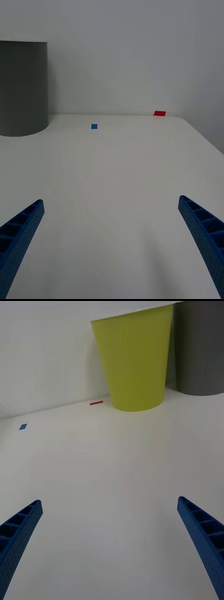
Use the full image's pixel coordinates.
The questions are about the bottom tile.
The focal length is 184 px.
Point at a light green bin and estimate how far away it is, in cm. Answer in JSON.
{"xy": [135, 362], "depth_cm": 43.7}
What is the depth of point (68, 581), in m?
0.208
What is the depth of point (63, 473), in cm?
36.2
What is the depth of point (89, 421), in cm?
52.3
